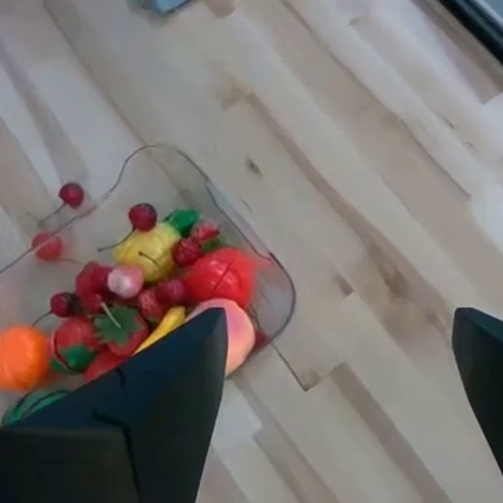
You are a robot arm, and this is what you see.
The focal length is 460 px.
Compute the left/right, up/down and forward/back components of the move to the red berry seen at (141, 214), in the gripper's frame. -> Left: 14.7 cm; down: 4.7 cm; forward: 26.2 cm.
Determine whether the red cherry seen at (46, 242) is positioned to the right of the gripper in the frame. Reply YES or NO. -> NO.
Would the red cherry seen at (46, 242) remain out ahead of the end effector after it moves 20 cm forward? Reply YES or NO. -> YES.
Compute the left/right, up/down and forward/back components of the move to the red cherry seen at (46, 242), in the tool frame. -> Left: 24.5 cm; down: 7.9 cm; forward: 28.6 cm.
